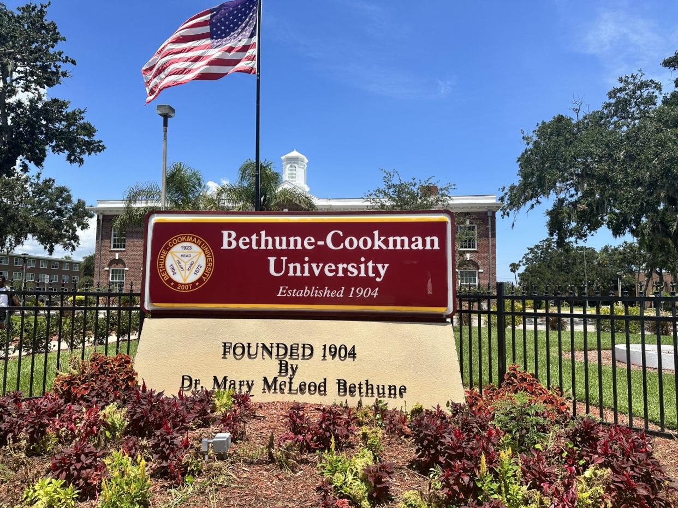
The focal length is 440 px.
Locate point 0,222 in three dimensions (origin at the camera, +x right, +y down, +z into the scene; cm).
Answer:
(-2069, -192, 2680)

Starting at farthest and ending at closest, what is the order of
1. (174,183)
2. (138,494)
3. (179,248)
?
(174,183) → (179,248) → (138,494)

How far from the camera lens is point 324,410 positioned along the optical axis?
3768mm

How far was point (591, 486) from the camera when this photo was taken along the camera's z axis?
290 cm

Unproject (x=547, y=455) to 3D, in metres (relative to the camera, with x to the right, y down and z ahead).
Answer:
(1.51, 1.47, 3.19)

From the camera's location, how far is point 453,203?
3600cm

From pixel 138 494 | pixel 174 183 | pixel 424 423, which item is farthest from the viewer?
pixel 174 183

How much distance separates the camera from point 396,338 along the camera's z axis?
15.9ft

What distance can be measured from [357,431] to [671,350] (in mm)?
10067

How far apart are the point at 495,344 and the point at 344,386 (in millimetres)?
10188

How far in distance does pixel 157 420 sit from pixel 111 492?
3.20ft

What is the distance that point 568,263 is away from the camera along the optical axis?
66.2 m

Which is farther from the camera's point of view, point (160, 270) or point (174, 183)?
point (174, 183)

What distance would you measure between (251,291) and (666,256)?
30329 millimetres

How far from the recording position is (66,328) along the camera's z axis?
12.4 metres

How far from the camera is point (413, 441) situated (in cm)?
375

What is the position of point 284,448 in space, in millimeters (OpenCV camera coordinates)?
(-436, 1566, 3521)

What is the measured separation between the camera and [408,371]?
4.77m

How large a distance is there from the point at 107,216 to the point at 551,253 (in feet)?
209

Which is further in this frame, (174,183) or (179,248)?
(174,183)

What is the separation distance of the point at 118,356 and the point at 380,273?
326 centimetres

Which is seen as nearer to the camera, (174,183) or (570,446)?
(570,446)

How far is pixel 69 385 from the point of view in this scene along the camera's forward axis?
485 centimetres
